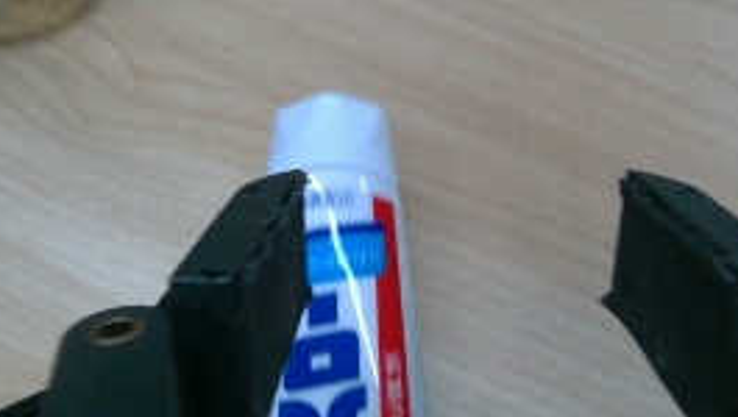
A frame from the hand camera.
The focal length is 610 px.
Q: Who's farther from the camera here, point 252,265 or point 299,360?
A: The farther one is point 299,360.
Q: Point 653,65 vs point 494,201, which is nearer the lens?
A: Should be point 494,201.
Q: Between point 708,360 and point 433,387, which is at greater depth?
A: Point 433,387 sits farther back.
Q: Can you tell if point 204,62 is more than 170 mm away from the camera?
A: Yes.
Q: how far is point 653,65 from point 204,62 in real life
Measure in millimeters.
A: Roughly 175 mm.
